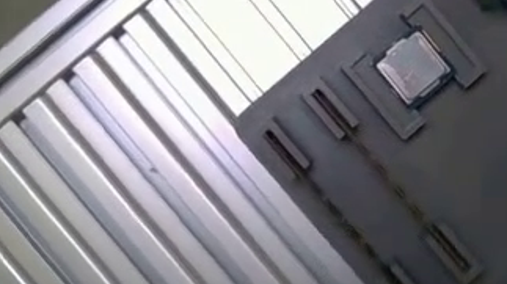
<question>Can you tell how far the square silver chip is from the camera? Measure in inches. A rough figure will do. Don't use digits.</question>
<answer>fourteen inches</answer>
